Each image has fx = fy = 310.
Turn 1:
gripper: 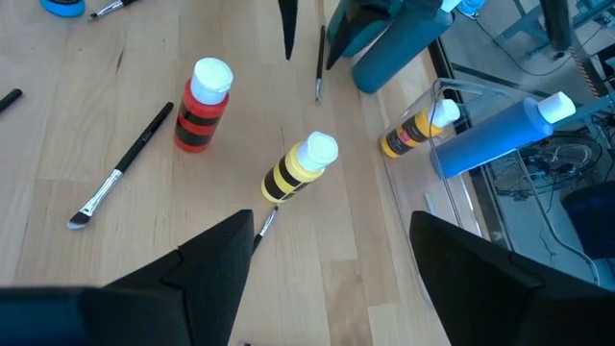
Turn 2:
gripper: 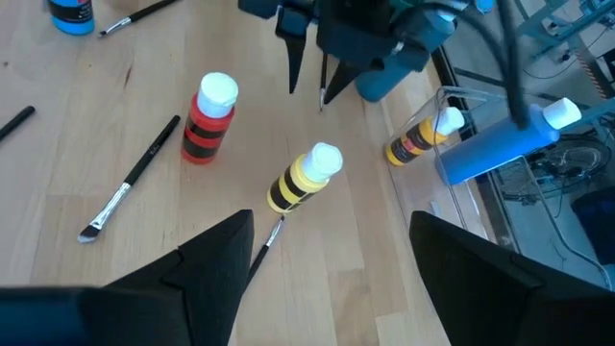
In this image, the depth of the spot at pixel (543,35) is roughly 2995 mm.
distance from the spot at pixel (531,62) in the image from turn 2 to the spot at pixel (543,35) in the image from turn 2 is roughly 242 mm
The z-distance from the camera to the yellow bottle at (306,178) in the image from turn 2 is 254 mm.
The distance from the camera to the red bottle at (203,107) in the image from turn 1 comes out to 233 mm.
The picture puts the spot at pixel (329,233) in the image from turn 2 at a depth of 331 mm.
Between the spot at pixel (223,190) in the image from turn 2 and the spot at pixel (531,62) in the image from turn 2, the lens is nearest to the spot at pixel (223,190) in the image from turn 2.
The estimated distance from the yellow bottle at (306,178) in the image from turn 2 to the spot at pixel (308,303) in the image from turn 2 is 123 mm.
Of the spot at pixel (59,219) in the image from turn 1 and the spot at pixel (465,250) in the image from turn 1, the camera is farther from the spot at pixel (59,219) in the image from turn 1.
